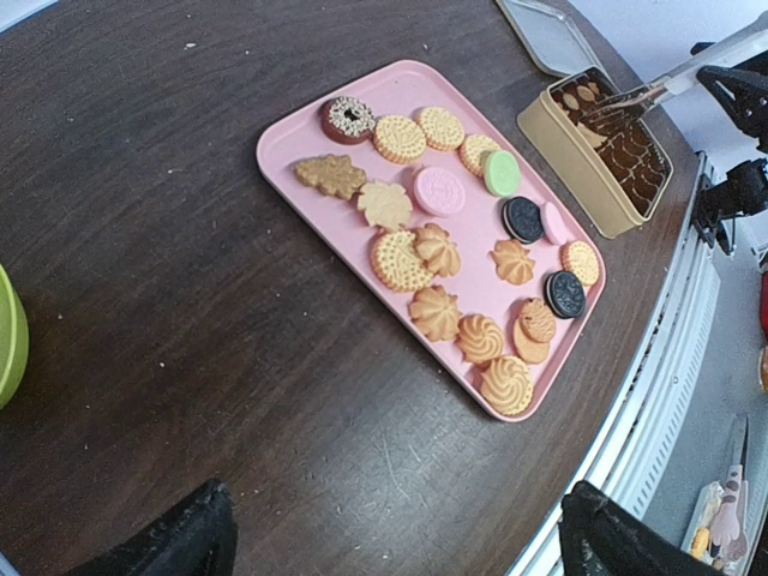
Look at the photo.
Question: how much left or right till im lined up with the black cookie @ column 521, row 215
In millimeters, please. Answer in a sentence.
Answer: Taken left-right from the claw, the black cookie @ column 521, row 215 is located 112 millimeters to the right.

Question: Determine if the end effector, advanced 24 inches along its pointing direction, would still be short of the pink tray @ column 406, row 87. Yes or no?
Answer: No.

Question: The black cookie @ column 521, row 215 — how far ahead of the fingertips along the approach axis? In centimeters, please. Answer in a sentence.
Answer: Looking down the gripper's axis, the fingertips are behind the black cookie @ column 521, row 215 by 29.2 centimeters.

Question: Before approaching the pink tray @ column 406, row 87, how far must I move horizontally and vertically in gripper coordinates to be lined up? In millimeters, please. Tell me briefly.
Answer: You'd move 7 millimeters to the right and 130 millimeters up.

